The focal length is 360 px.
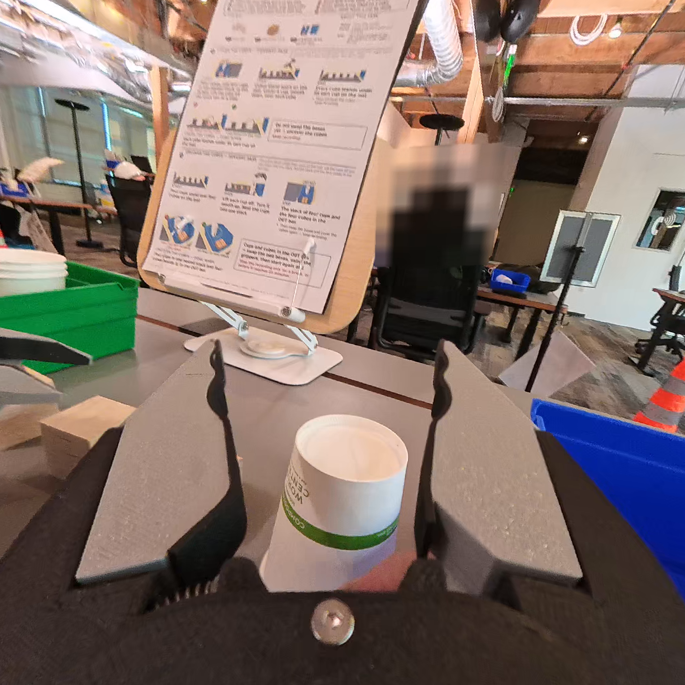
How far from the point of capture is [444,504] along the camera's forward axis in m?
0.068

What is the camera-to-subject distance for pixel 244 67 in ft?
1.672

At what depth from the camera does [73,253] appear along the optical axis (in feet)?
15.768

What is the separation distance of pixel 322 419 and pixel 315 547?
2.74 inches

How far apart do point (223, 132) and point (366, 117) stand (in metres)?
0.195

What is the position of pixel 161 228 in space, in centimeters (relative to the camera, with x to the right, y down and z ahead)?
(-25.5, -15.5, 51.3)

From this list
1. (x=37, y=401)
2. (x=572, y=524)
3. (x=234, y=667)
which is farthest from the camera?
(x=37, y=401)

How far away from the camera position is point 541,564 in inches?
2.31

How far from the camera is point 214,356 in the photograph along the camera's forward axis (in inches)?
4.62

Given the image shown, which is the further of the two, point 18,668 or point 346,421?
point 346,421

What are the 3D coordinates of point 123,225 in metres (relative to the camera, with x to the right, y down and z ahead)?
(-1.780, -0.922, 2.953)

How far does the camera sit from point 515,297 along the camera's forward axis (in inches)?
84.20

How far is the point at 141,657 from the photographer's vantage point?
1.64 inches

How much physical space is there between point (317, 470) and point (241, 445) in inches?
8.16

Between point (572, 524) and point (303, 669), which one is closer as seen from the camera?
point (303, 669)

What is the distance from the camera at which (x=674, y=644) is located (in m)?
0.049

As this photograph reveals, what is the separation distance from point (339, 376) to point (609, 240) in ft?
5.561
